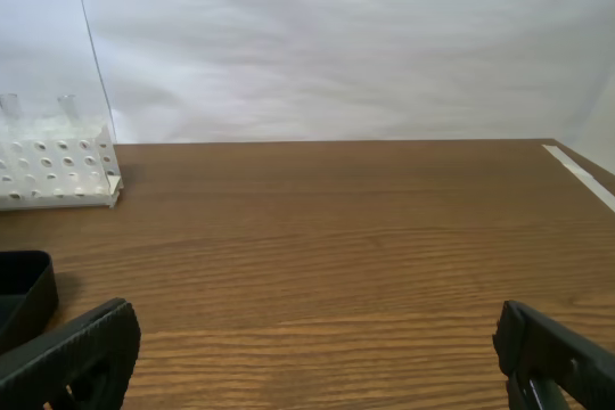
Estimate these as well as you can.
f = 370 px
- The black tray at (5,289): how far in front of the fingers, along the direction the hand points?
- 6.6 inches
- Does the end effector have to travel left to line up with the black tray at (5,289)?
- Yep
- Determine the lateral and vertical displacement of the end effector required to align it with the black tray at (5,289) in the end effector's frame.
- Left 10.6 inches; down 5.4 inches
